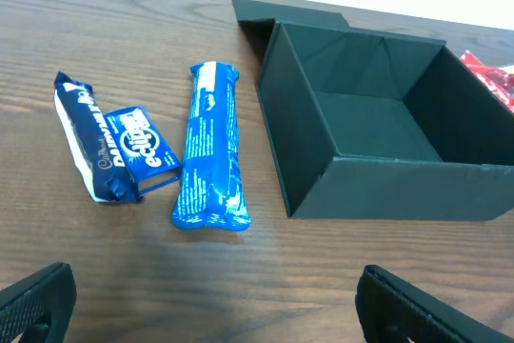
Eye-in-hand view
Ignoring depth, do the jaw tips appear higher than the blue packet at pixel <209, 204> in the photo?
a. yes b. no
b. no
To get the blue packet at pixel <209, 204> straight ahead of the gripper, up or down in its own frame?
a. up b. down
b. down
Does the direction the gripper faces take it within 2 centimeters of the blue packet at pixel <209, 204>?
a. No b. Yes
a. No
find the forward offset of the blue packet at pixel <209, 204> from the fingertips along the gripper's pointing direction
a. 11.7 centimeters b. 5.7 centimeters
a. 11.7 centimeters
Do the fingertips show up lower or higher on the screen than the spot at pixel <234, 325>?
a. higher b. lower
a. higher
